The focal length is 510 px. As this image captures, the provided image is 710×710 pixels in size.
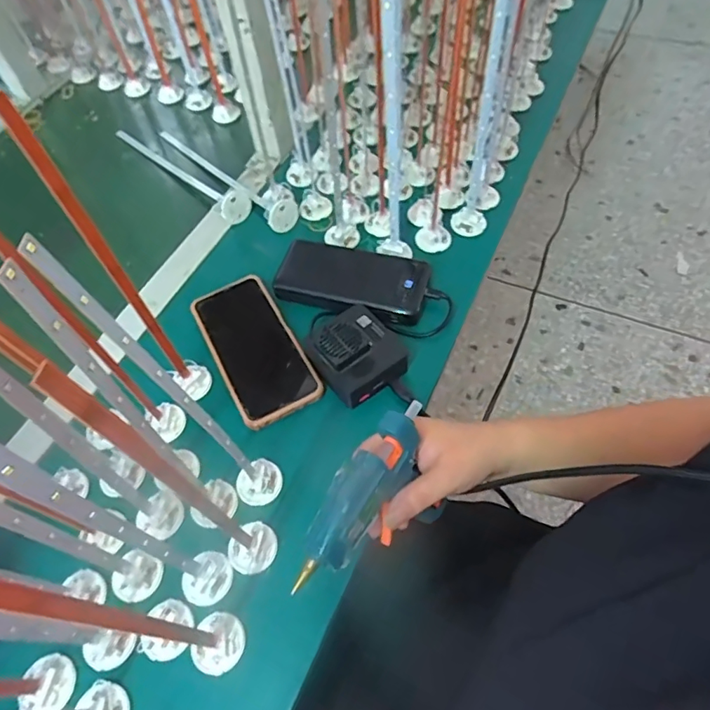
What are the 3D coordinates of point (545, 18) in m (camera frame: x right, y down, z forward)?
(0.291, -0.514, 0.784)

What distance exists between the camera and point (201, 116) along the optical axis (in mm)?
738

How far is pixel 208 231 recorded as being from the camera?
0.602m

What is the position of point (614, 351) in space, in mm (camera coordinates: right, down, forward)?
(655, -10, 1297)

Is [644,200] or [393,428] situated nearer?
[393,428]

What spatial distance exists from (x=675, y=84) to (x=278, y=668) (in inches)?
88.75

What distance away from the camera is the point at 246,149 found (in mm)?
757

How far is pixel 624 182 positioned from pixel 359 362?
1.508 m

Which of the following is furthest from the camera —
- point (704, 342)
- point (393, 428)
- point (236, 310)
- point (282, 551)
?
point (704, 342)

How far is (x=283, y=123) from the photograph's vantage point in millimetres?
622

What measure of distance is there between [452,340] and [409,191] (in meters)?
0.206

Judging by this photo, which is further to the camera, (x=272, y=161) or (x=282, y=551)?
(x=272, y=161)

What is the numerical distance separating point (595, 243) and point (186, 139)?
1193mm

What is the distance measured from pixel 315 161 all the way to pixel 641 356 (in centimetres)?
103.6

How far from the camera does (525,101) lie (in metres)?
0.697

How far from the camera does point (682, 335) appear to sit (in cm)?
132.0

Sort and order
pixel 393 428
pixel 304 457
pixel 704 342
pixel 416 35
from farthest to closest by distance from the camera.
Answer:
pixel 704 342, pixel 416 35, pixel 304 457, pixel 393 428

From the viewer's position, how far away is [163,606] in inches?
15.19

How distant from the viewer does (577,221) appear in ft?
5.020

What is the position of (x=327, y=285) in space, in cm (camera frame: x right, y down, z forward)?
(-2.8, -7.1, 52.6)

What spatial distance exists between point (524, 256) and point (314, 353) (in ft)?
3.837

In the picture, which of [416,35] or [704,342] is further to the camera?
[704,342]

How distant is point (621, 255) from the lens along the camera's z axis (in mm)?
1477
